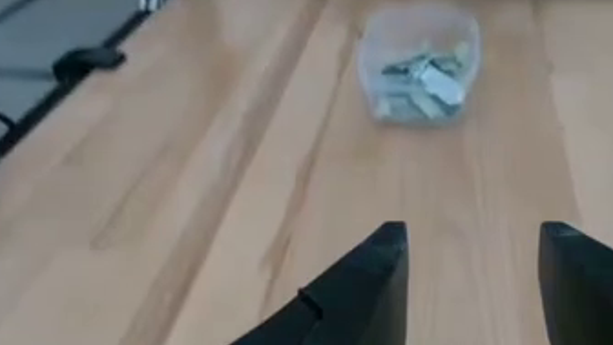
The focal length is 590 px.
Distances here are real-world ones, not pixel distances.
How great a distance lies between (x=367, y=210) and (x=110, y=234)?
164mm

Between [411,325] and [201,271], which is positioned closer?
[411,325]

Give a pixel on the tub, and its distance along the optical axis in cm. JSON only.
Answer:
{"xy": [418, 72], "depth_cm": 47.2}

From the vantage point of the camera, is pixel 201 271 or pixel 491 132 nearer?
pixel 201 271

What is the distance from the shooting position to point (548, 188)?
393 mm

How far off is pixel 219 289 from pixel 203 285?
0.035 feet

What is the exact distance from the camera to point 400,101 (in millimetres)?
463

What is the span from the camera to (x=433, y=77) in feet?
1.52

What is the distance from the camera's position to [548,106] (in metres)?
0.47

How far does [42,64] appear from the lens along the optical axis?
8.385 feet

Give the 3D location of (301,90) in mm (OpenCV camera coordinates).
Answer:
(-2, -72, 523)

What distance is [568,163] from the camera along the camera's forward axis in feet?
1.36

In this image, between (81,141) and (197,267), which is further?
(81,141)

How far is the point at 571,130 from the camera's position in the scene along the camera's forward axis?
442 millimetres

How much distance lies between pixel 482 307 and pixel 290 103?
0.833 ft

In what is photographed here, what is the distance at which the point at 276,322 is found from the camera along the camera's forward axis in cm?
7.0

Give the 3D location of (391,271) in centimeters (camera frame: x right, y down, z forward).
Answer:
(1.2, 1.4, 8.3)

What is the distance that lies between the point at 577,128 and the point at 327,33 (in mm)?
276
